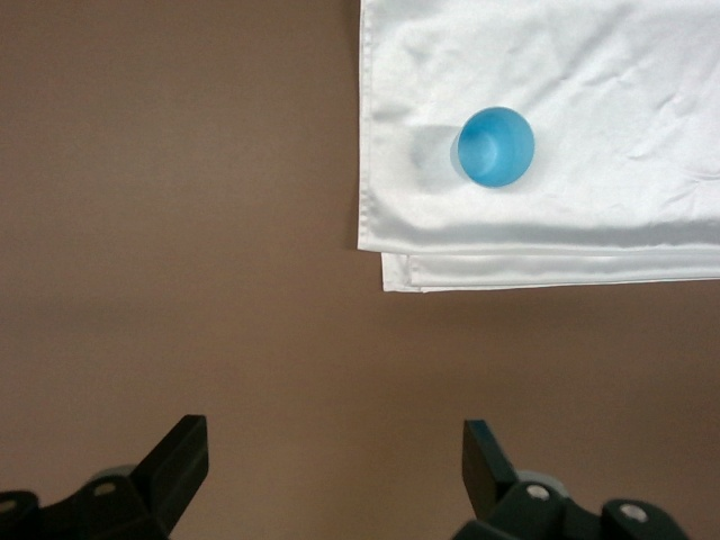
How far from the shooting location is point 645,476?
22.71 inches

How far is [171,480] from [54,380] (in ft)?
1.786

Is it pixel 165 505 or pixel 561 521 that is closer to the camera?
pixel 561 521

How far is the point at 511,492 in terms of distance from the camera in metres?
0.110

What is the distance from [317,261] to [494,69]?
0.294 m

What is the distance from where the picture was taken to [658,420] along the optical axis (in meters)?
0.561

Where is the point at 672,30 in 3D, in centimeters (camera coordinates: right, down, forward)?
(33.6, -26.6, 47.2)

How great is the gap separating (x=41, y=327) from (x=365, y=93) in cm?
48.3

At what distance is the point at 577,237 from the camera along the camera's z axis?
0.508m

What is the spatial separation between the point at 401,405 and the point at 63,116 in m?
0.523

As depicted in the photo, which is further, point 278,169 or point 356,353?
point 356,353

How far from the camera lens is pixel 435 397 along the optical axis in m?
0.553

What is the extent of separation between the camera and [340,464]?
0.569 metres

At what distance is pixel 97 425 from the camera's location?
55.6cm

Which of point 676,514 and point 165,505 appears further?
point 676,514

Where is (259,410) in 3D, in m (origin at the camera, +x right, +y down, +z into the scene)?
(-0.133, 0.172, 0.554)

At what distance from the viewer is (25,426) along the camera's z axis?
556 millimetres

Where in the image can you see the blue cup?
(495, 145)
